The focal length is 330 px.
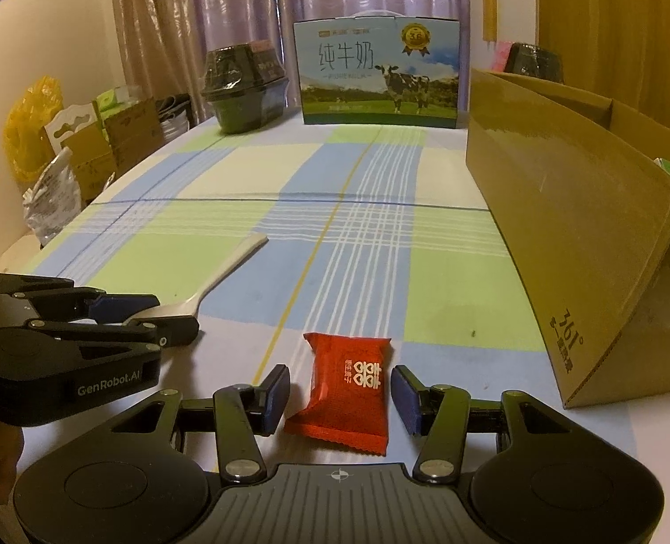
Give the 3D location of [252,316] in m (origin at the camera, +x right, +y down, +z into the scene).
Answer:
(-0.054, 0.029, 0.213)

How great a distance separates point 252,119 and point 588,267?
585mm

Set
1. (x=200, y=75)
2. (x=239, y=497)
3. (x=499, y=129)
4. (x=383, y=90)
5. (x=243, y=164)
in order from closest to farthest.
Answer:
(x=239, y=497) < (x=499, y=129) < (x=243, y=164) < (x=383, y=90) < (x=200, y=75)

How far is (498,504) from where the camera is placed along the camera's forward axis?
41 millimetres

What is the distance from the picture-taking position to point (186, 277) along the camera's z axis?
25.2 cm

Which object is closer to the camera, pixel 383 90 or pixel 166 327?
pixel 166 327

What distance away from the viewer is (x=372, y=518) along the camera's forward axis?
0.043 m

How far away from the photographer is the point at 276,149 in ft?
1.558

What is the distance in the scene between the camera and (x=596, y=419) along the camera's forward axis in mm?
127

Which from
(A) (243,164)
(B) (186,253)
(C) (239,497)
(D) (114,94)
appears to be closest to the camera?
(C) (239,497)

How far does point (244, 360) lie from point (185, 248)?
6.02 inches

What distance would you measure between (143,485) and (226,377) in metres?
0.136

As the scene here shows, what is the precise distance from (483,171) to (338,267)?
194 millimetres

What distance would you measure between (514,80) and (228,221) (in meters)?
0.361

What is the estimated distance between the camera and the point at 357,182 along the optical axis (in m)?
0.361

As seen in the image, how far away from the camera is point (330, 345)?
5.64 inches

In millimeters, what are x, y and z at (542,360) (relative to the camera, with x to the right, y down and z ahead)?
(123, 51, 164)

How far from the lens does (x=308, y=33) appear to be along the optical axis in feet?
1.486

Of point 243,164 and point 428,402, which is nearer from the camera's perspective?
point 428,402

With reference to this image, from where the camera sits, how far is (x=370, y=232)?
0.925 feet

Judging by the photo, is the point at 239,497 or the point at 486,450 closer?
the point at 239,497

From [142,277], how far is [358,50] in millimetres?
469

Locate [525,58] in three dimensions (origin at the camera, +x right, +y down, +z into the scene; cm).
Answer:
(29.3, -34.0, 37.3)
